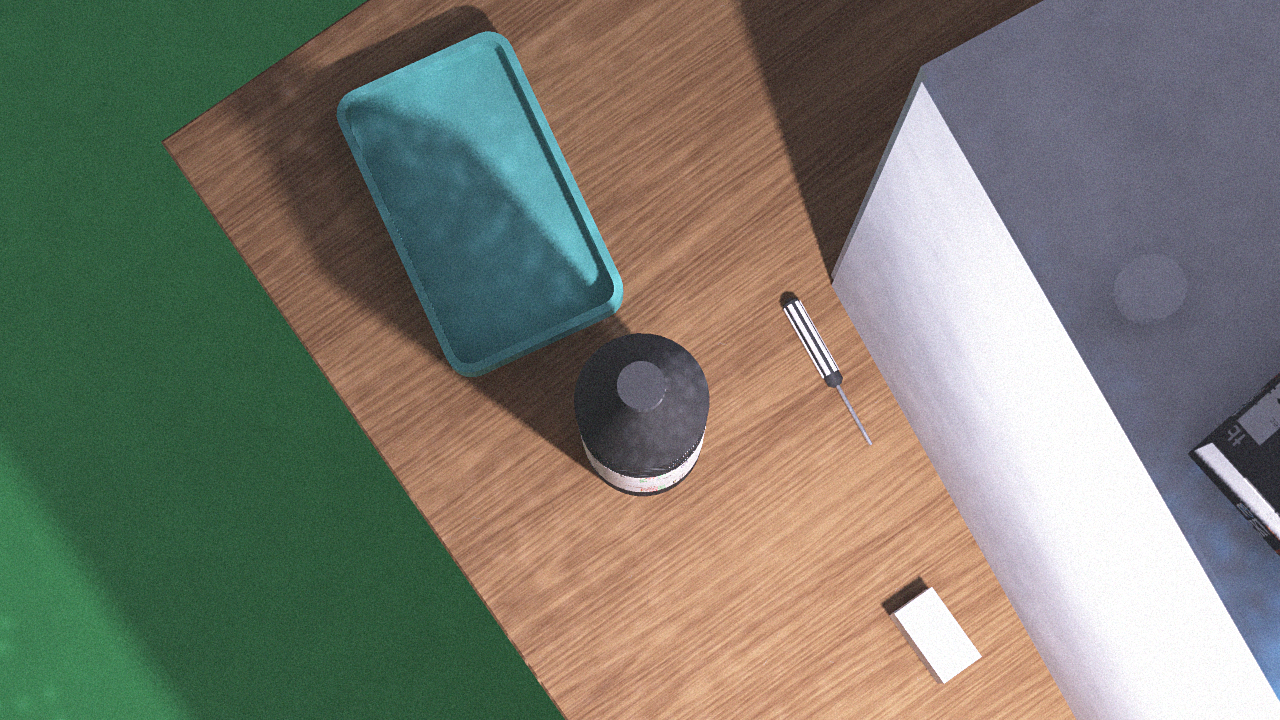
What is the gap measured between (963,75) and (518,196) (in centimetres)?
66.7

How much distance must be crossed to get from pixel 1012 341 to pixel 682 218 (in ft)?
1.784

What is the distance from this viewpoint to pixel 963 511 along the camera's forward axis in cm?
178.7

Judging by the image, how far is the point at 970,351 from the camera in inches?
57.28

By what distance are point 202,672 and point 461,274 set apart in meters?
0.974

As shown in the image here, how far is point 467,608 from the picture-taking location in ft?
8.717

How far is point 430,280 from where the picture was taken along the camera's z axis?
1829 millimetres

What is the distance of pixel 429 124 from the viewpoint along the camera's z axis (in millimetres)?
1845

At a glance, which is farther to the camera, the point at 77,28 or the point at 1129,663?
the point at 77,28

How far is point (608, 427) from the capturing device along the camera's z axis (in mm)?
1555

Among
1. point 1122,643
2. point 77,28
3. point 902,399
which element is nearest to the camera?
point 1122,643

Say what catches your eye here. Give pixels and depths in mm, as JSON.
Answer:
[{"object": "tray", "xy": [480, 204], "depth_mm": 1836}, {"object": "cap", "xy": [1150, 289], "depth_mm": 1186}]

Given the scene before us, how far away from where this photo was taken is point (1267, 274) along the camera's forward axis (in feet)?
3.955

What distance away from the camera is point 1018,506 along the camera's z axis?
1.567m

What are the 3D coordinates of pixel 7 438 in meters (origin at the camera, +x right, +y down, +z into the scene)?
(-0.694, 0.086, 2.684)

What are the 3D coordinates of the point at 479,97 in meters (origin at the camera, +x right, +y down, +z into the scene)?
(-0.121, -0.198, 1.847)

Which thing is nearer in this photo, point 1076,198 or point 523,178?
point 1076,198

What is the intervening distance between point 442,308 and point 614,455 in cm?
30.1
